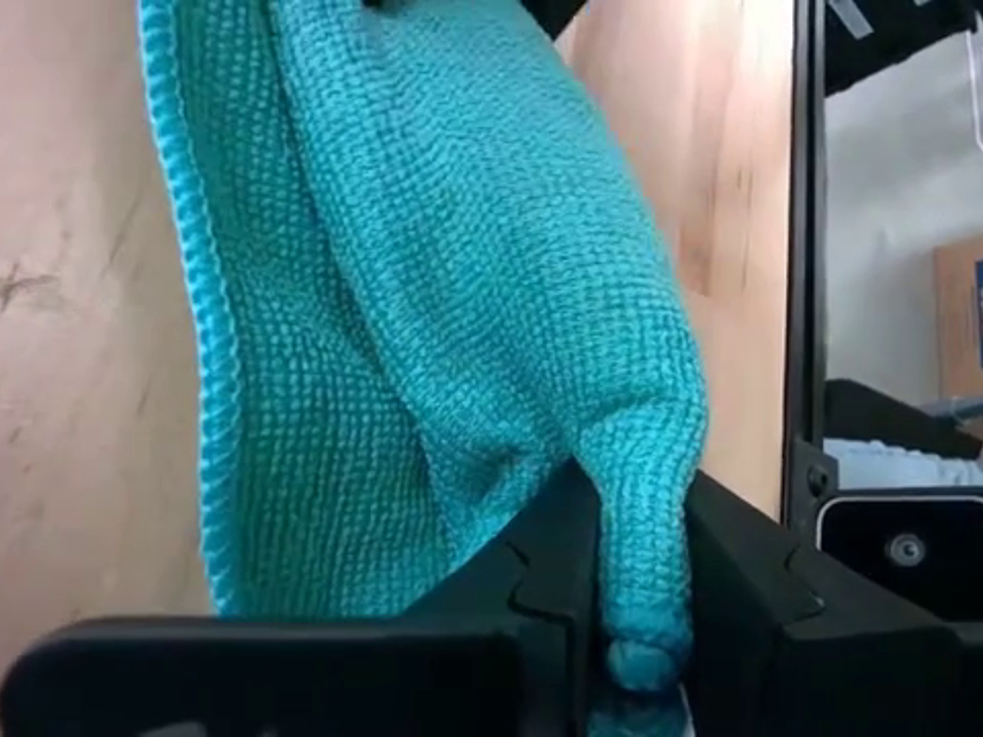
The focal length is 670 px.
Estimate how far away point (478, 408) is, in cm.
10.2
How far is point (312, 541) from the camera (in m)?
0.09
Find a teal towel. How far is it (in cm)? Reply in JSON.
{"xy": [443, 336], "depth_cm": 10.4}
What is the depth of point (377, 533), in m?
0.10
